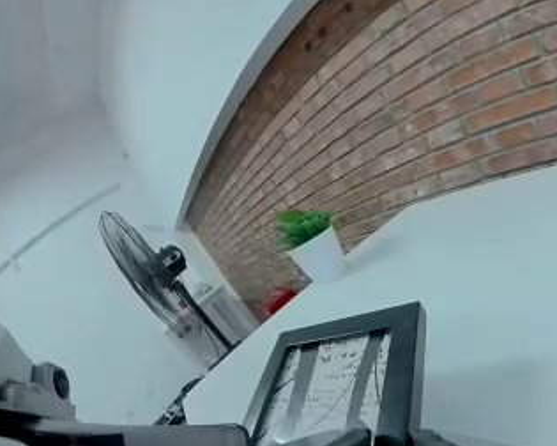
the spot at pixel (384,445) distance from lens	8.1 cm
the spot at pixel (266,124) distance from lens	124.3 cm
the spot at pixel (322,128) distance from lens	99.4 cm
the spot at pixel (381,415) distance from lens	9.2 cm
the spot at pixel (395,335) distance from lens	11.7 cm
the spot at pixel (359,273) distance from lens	48.2 cm
